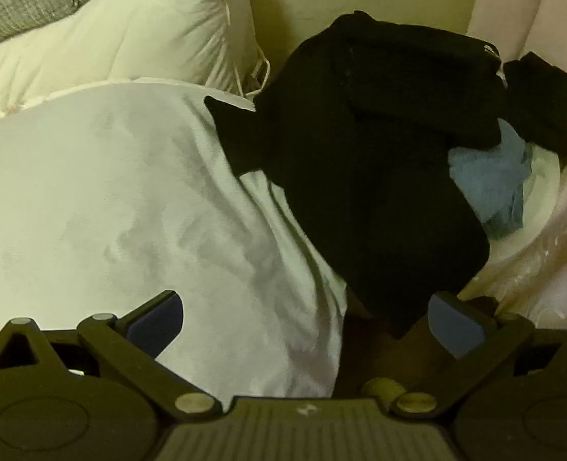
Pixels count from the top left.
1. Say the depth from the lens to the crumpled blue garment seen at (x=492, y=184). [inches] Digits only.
15.6
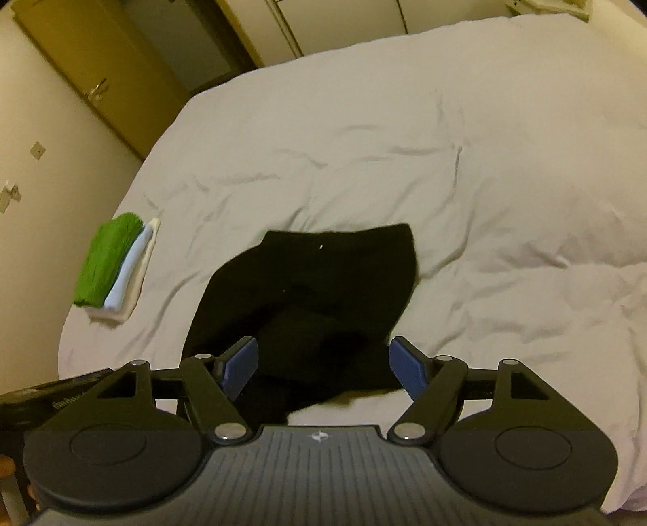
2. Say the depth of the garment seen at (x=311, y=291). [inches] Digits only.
20.2
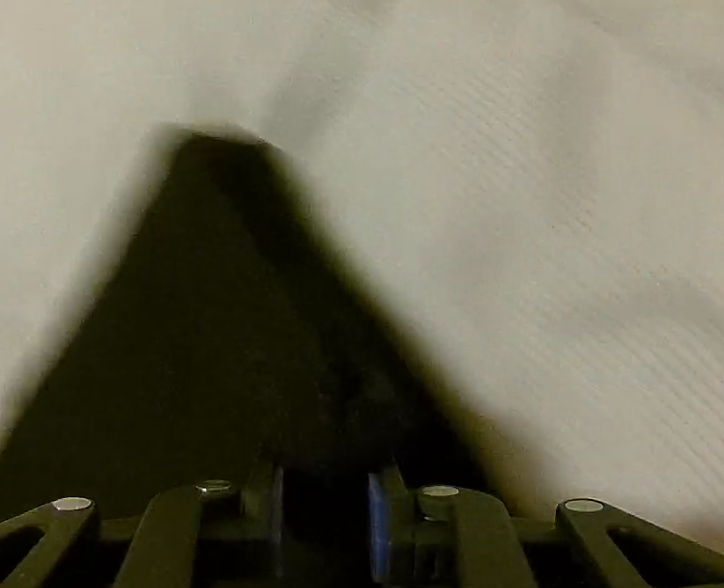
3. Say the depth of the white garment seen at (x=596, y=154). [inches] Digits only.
7.3
